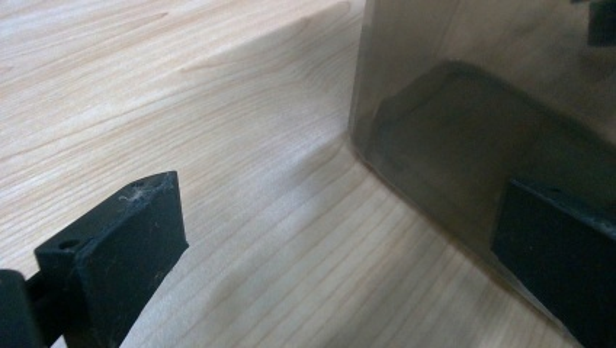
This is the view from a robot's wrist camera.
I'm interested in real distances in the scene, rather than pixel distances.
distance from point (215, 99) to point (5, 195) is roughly 99 mm
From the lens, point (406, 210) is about 142 mm away.
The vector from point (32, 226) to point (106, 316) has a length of 93 mm.
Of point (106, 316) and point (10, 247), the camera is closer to point (106, 316).
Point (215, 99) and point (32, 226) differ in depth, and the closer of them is point (32, 226).
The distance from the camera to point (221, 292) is 116 mm.
